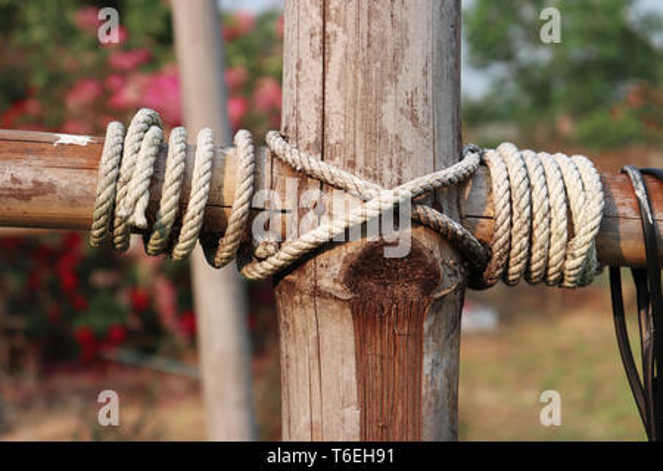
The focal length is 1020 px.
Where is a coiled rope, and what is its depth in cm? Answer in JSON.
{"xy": [510, 175], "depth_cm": 53.4}
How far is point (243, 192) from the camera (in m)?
0.522
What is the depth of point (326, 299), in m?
0.524
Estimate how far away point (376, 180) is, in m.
0.520
